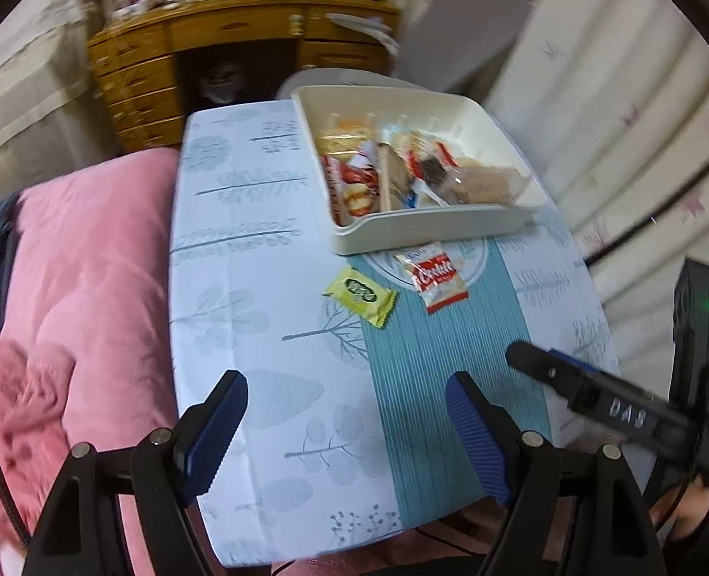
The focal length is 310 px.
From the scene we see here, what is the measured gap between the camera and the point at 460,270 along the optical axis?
38.9cm

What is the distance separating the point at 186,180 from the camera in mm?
369

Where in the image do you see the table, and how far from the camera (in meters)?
[255, 336], 0.306 meters

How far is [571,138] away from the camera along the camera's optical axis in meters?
0.438

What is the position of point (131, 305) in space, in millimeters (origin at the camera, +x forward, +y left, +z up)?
(421, 381, -27)

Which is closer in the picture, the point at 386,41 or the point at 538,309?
the point at 538,309

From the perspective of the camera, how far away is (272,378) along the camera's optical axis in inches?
11.48

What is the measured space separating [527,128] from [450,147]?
25.4cm

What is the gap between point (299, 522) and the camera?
0.235m

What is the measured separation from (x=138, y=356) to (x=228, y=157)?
34.7cm

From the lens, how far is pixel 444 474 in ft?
0.918

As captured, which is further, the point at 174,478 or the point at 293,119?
the point at 293,119

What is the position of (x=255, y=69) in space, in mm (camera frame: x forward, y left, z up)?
(1277, 515, 1179)

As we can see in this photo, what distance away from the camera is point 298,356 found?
0.306 metres

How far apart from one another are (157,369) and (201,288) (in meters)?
0.231

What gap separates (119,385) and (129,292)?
162mm

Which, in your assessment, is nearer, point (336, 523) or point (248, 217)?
point (336, 523)

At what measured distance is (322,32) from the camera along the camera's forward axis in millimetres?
828
